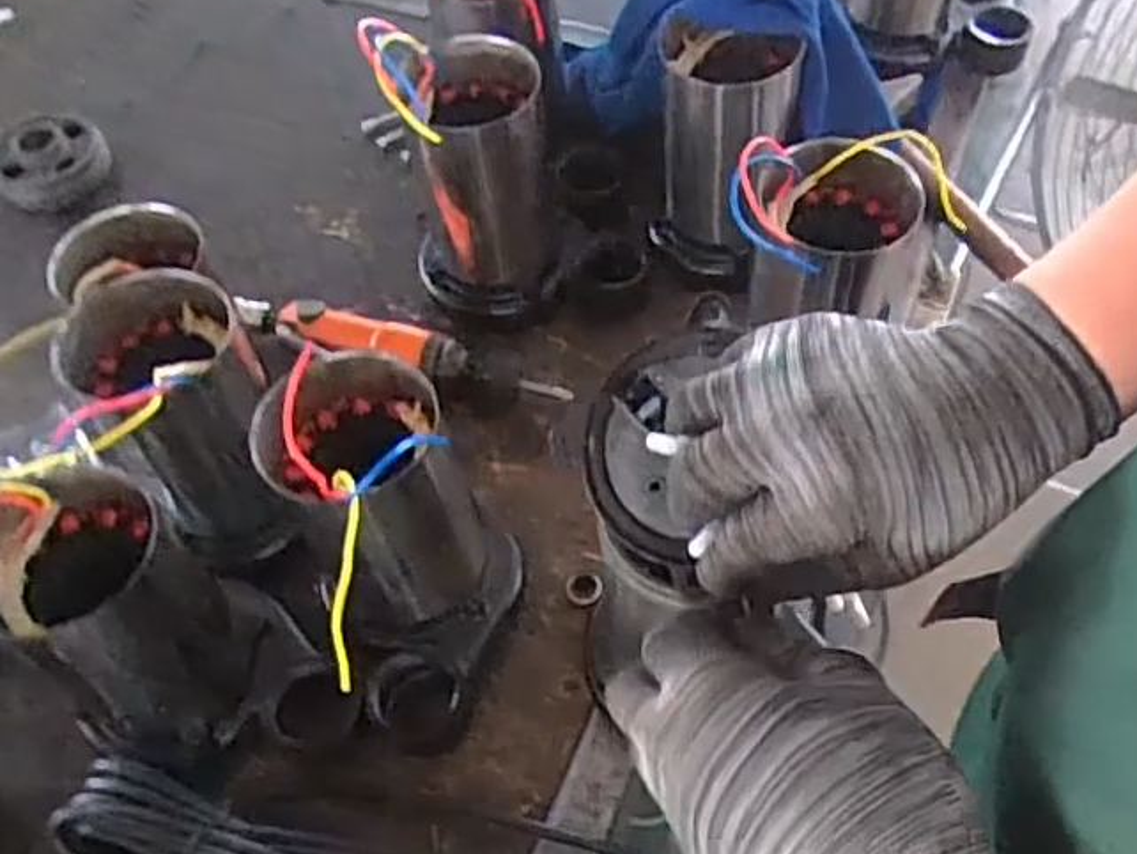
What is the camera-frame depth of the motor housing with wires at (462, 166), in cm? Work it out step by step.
Opposite edges: (392, 21), (481, 318)
Real size across the view ≈ 21.3 cm
Apparent size = sqrt((481 - 392)^2 + (318 - 21)^2) = 310 px
Focal length ≈ 1020 px
Distance = focal length * real size / apparent size = 1020 * 21.3 / 310 = 70.1 cm
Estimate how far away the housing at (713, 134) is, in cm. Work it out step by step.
Opposite edges: (736, 31), (696, 272)
Real size across the view ≈ 17.1 cm
Apparent size = sqrt((736 - 696)^2 + (272 - 31)^2) = 244 px
Distance = focal length * real size / apparent size = 1020 * 17.1 / 244 = 71.5 cm
